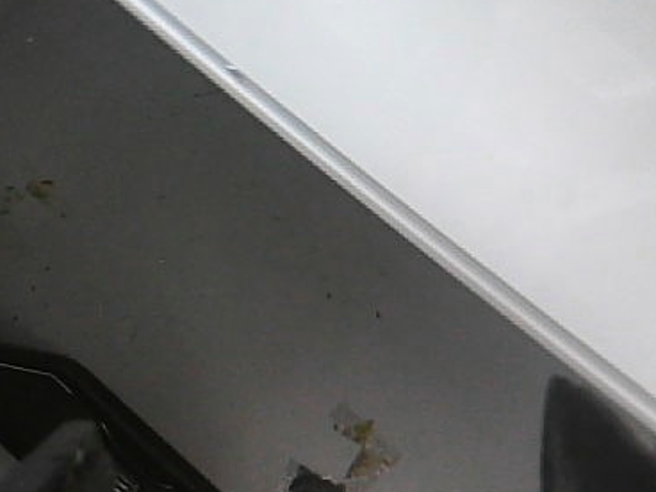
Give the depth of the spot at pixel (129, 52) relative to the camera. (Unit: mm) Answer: about 1167 mm
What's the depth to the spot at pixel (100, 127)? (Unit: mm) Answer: about 1143 mm
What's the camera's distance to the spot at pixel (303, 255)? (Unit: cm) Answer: about 109.8 cm
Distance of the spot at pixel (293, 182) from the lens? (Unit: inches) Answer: about 44.1 in
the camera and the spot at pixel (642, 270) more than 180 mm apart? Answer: yes
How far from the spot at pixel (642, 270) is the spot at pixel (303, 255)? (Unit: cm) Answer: about 74.3 cm
